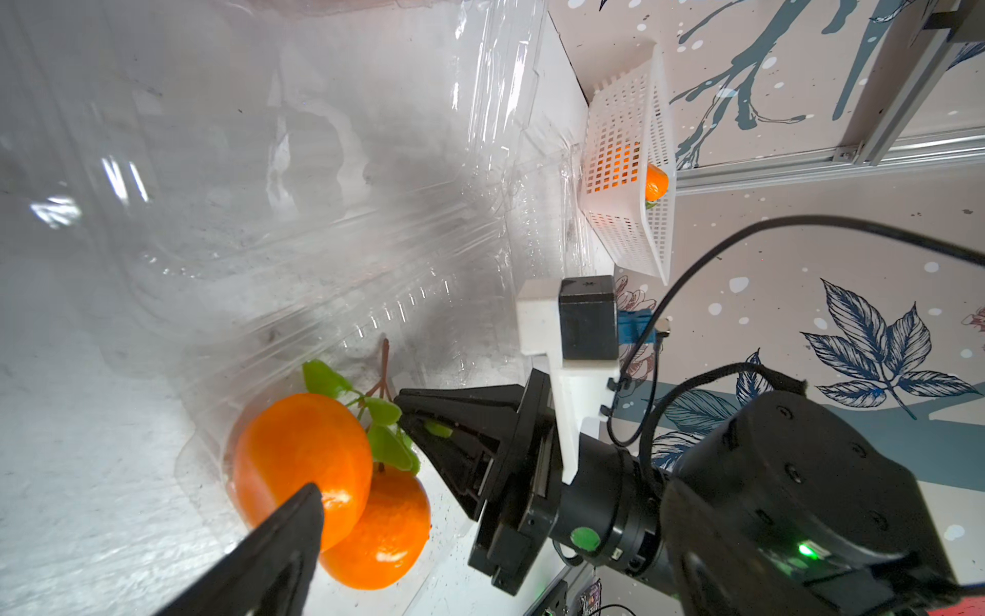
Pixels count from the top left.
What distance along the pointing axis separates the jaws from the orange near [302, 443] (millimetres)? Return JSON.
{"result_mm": 36}
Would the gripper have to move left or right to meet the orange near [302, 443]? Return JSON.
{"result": "left"}
